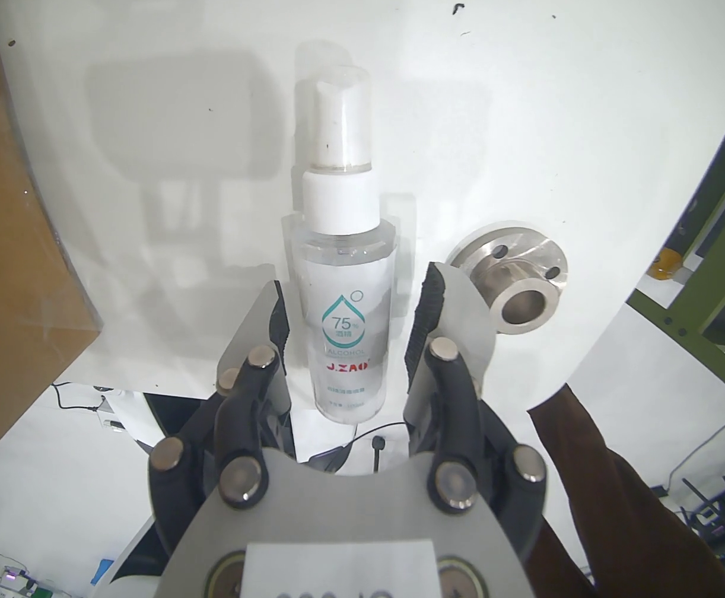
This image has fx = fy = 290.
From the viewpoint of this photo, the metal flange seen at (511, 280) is 0.120 meters away.
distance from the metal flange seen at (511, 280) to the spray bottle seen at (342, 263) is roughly 0.074 meters
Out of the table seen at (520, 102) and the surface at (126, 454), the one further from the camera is the surface at (126, 454).
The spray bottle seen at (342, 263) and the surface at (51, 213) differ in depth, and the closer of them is the spray bottle seen at (342, 263).
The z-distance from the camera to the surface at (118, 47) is 0.085 meters.
